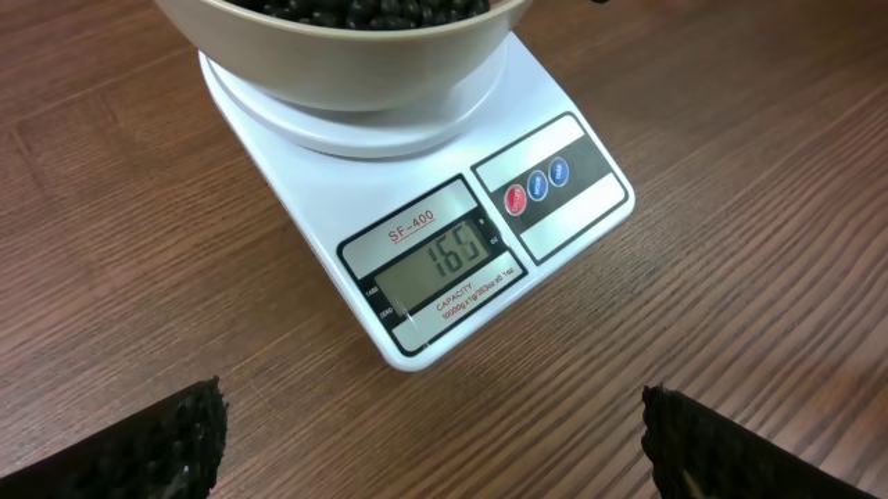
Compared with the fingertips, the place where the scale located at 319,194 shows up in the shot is higher.
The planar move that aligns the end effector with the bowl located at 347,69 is 0.029 m to the left and 0.061 m up.
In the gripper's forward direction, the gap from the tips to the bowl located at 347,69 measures 0.076 m.
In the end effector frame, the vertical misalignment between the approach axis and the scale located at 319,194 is 0.009 m up.
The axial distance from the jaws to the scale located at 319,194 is 0.112 m.
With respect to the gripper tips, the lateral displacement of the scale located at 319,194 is 0.053 m to the left.
